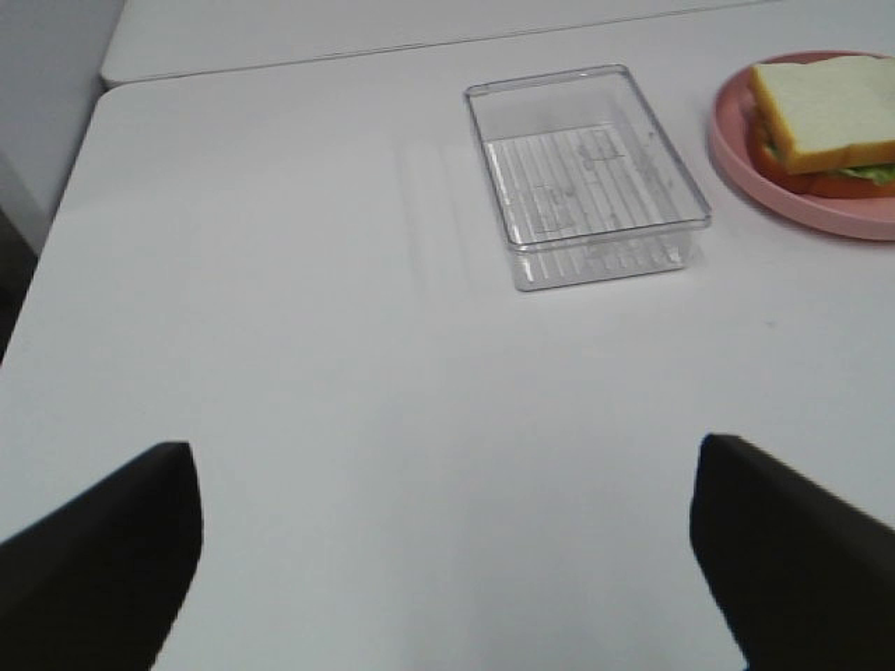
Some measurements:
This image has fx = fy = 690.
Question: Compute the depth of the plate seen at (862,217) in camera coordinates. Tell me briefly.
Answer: Estimated at 46.3 cm.

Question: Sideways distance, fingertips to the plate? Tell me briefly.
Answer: Just about 28.2 cm to the right.

